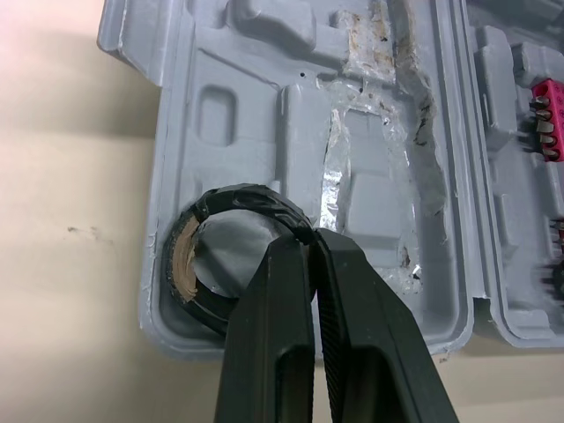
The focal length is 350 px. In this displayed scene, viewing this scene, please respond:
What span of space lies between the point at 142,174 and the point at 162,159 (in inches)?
0.77

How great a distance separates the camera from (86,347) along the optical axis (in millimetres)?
108

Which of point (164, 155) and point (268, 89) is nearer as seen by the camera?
point (164, 155)

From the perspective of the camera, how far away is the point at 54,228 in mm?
111

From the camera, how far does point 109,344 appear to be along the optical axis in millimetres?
110

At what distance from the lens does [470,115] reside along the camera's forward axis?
159 millimetres

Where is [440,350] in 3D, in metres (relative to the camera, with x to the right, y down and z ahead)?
(0.059, 0.050, 0.126)

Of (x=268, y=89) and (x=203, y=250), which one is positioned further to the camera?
(x=268, y=89)

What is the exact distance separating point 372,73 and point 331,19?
0.032 m

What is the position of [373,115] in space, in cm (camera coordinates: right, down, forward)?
(4.2, -4.4, 15.4)

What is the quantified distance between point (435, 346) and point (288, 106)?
10.4cm

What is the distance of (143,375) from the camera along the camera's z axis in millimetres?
111

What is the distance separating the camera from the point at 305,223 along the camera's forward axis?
0.318 feet

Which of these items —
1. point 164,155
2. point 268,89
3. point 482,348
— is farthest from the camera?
point 482,348

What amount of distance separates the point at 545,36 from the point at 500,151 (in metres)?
0.101

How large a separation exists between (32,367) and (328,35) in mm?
159

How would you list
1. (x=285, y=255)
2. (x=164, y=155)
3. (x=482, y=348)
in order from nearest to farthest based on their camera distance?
(x=285, y=255), (x=164, y=155), (x=482, y=348)

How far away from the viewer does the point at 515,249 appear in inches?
6.47

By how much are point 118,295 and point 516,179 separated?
190 mm

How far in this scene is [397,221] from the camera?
0.481ft

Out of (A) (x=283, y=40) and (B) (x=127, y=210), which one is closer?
(B) (x=127, y=210)

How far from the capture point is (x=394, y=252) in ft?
0.472

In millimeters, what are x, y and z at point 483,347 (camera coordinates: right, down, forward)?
(93, 60, 157)
